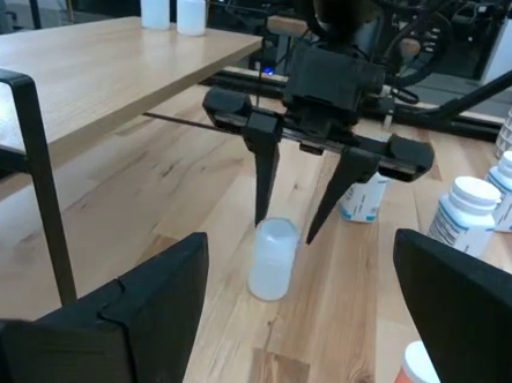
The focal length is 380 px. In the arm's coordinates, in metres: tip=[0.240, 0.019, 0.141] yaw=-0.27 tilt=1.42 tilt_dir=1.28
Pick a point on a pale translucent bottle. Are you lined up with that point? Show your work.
Pale translucent bottle: pixel (274, 260)
Spot straight below the gripper: below the picture
Error right in the picture: about 0.012 m
Error up in the picture: about 0.136 m
Picture right, in the arm's axes = (cos(yaw), sin(yaw)) = (cos(-0.27), sin(-0.27)) = (0.964, -0.267)
Picture up, in the arm's axes = (-sin(yaw), cos(yaw)) = (0.267, 0.964)
Move = error right * picture right + error up * picture up = 0.012 * (0.964, -0.267) + 0.136 * (0.267, 0.964) = (0.048, 0.128) m
New position = tip + move = (0.240, 0.019) + (0.048, 0.128) = (0.288, 0.147) m
Length of the move = sqrt(0.048^2 + 0.128^2) = 0.137 m
Lined up (within 0.02 m)? 0.137 >= 0.02, so no
